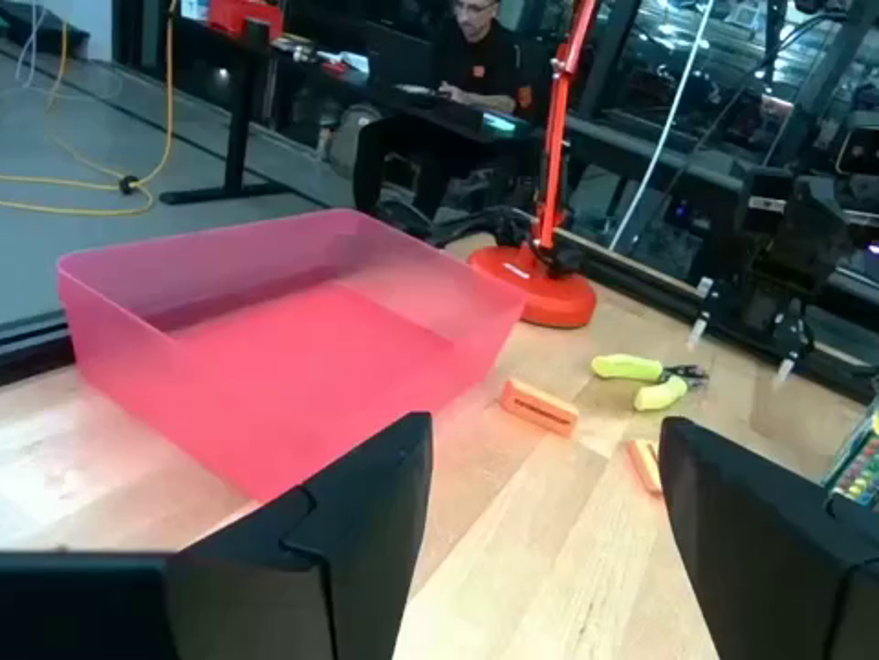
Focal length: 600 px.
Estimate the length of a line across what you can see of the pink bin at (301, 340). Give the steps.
Physical size ~ 26.8 cm
Opposite edges: (99, 388), (514, 319)
Size in pixels = sqrt((514 - 99)**2 + (388 - 319)**2) = 421 px
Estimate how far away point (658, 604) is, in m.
0.319
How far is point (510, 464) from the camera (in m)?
0.385
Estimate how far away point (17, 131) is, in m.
2.991
